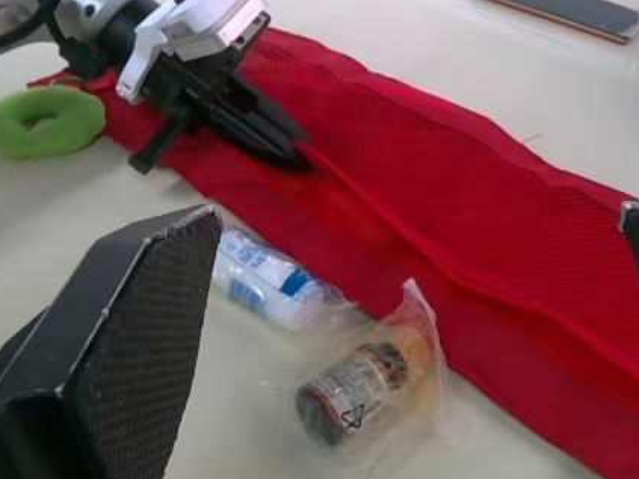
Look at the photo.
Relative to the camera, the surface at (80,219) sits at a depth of 0.341 m.
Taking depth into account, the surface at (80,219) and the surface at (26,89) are 0.154 m apart.
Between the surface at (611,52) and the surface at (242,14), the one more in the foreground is the surface at (242,14).
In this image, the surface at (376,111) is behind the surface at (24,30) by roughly 0.079 m.
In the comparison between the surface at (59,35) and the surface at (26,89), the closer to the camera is the surface at (59,35).
